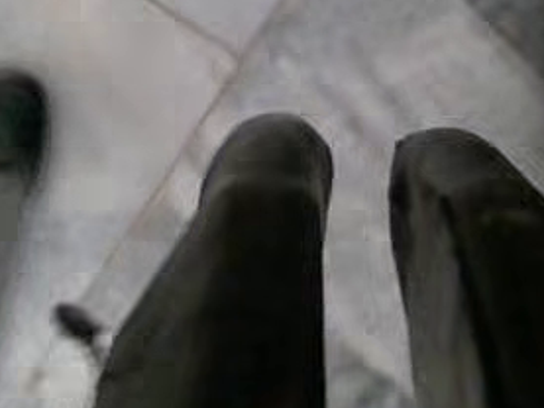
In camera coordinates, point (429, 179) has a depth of 8.3 cm.
